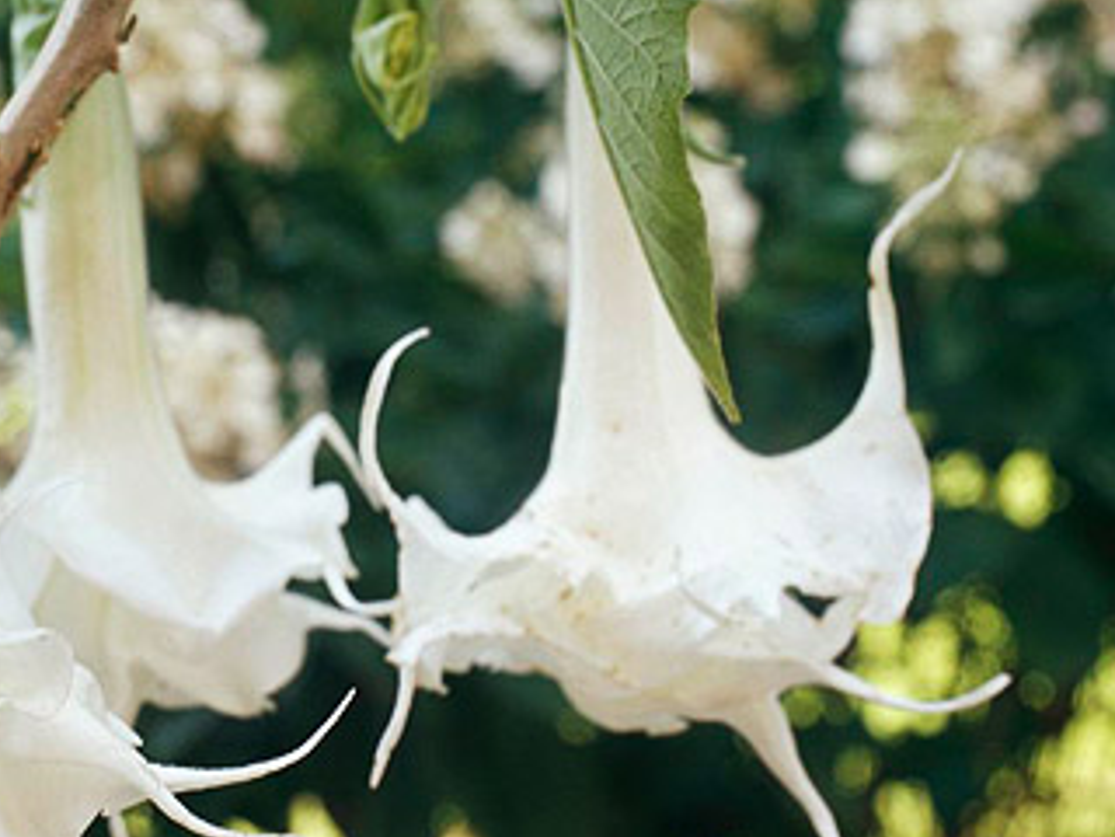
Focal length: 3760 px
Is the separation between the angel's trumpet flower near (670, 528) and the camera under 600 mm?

no

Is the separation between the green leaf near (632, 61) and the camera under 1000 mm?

yes

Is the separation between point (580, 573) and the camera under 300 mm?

no

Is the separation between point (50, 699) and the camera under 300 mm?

no

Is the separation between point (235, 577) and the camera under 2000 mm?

yes

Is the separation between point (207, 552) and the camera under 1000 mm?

yes

